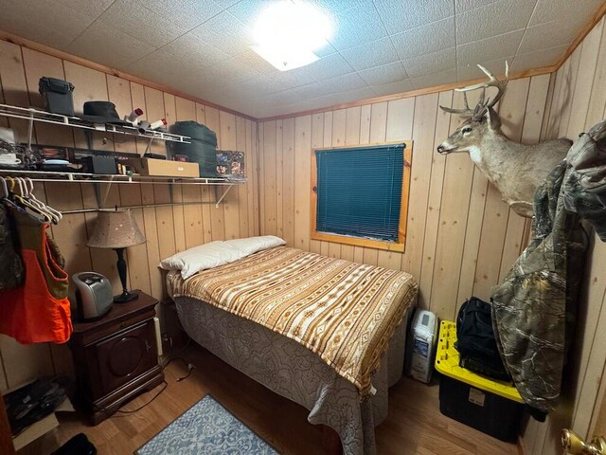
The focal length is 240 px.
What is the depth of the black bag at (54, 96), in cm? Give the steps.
Edges: (55, 78), (55, 114)
True size ~ 20.5 cm
Size in the image = 114 - 78 = 36 px
Distance from the camera = focal length * true size / size in the image = 240 * 20.5 / 36 = 136.7 cm
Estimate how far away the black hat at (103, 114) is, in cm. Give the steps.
Edges: (84, 118), (130, 123)
True size ~ 29.9 cm
Size in the image = sqrt((130 - 84)**2 + (123 - 118)**2) = 46 px
Distance from the camera = focal length * true size / size in the image = 240 * 29.9 / 46 = 156.0 cm
